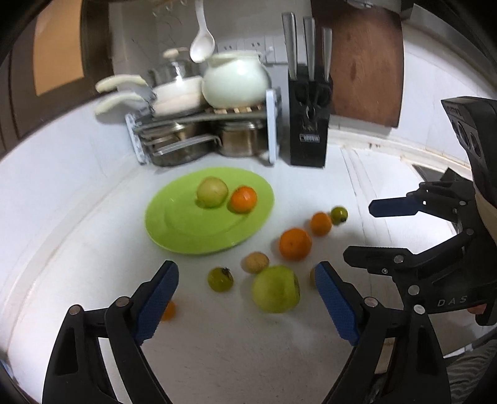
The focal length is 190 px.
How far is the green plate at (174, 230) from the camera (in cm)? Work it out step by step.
Real size ≈ 21.4 cm
Edge pixels: (145, 230), (273, 191)
Size in the image = √((273 - 145)² + (230 - 191)²) = 134 px
Depth = focal length × real size / size in the image = 190 × 21.4 / 134 = 30.3 cm
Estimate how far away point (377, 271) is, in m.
0.103
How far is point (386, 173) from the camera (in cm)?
37.9
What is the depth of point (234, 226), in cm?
27.9
